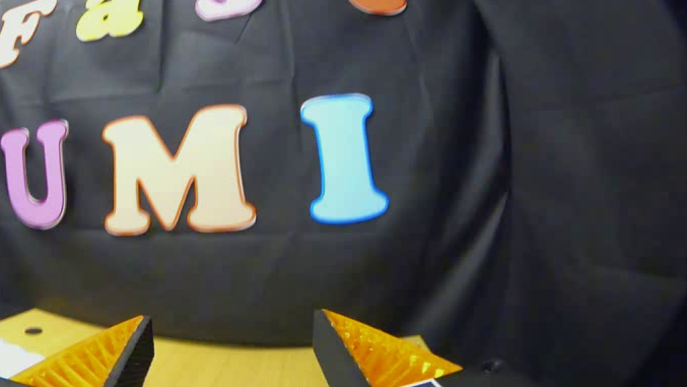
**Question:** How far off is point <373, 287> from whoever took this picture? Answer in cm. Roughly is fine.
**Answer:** 75 centimetres

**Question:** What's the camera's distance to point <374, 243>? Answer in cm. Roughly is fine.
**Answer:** 74 centimetres

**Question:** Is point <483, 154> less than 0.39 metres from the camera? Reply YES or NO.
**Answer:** NO

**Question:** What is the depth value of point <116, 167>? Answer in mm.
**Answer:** 616 millimetres

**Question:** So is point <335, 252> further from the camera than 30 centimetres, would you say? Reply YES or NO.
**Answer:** YES

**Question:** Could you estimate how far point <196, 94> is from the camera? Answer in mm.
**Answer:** 671 millimetres

